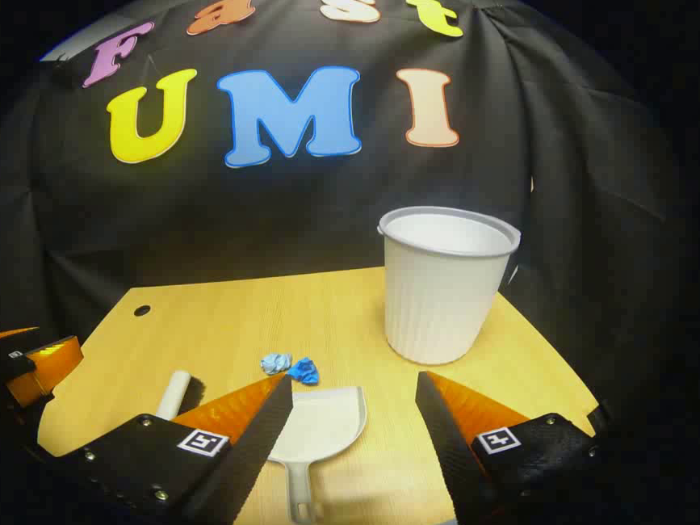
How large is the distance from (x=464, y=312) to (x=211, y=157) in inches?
26.62

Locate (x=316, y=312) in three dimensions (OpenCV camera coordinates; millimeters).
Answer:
(-72, 122, 541)

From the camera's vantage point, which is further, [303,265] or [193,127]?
[303,265]

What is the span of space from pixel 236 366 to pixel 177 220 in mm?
486

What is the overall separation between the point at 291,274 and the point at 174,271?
1.220 feet

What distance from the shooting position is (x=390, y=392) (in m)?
0.342

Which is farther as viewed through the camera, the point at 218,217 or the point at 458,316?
the point at 218,217

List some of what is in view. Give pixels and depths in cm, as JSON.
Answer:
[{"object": "white dustpan", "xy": [320, 434], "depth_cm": 26.4}, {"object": "white ribbed garbage bin", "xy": [446, 283], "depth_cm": 30.3}]

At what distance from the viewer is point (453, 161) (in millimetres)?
654

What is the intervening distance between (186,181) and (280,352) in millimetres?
540

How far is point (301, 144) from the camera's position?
1.894 feet

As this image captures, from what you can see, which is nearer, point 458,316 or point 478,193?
point 458,316

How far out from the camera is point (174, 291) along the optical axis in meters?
0.615

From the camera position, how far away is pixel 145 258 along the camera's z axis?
24.13 inches

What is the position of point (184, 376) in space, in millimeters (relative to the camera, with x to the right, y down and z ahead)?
(-253, 191, 295)

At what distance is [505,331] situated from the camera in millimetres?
443

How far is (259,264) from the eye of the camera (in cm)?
70.8

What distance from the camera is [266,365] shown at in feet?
1.220
